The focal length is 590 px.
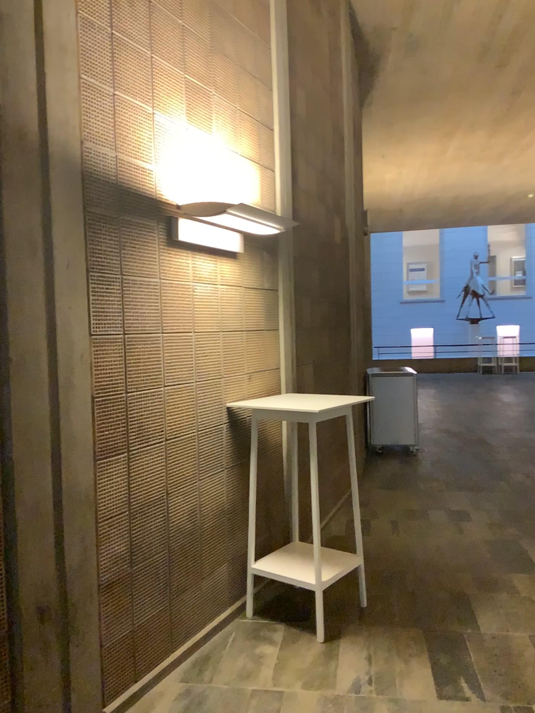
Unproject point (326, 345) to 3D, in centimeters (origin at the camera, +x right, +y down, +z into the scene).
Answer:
(46, -3, 459)

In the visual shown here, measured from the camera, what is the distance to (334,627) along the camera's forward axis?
308 cm

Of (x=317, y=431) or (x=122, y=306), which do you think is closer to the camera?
(x=122, y=306)

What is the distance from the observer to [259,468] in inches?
143

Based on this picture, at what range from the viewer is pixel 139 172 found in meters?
2.62

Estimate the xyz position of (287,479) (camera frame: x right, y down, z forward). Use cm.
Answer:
(13, 80, 364)

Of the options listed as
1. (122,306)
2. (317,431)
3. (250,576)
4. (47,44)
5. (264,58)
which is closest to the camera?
(47,44)

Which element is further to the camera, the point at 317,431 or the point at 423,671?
the point at 317,431

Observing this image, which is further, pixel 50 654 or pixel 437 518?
pixel 437 518

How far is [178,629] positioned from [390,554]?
1728 millimetres

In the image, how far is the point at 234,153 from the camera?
338 cm

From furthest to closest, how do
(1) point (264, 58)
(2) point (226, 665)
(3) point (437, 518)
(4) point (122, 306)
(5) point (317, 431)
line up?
(3) point (437, 518) → (1) point (264, 58) → (5) point (317, 431) → (2) point (226, 665) → (4) point (122, 306)

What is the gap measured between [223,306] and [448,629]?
6.76 feet

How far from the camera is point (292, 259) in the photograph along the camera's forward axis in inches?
168

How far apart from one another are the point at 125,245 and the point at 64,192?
396 mm

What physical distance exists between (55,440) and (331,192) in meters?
3.39

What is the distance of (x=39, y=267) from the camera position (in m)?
2.10

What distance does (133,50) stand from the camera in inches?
102

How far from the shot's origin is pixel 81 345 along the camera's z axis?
229 centimetres

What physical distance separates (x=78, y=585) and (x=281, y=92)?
3219mm

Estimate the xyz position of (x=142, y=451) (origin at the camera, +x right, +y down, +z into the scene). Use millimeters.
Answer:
(-553, 457, 2631)

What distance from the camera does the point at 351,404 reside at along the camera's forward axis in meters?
3.29

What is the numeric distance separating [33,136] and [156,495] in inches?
62.5
